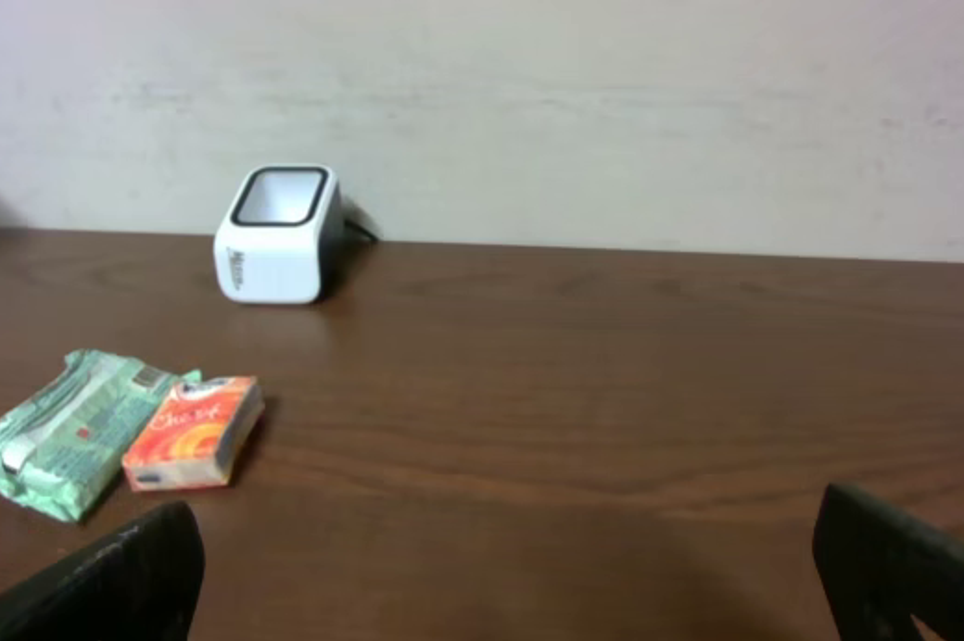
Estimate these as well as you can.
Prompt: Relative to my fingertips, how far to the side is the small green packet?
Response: Left by 23.5 cm

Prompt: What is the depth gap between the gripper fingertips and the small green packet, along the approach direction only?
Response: 18.1 cm

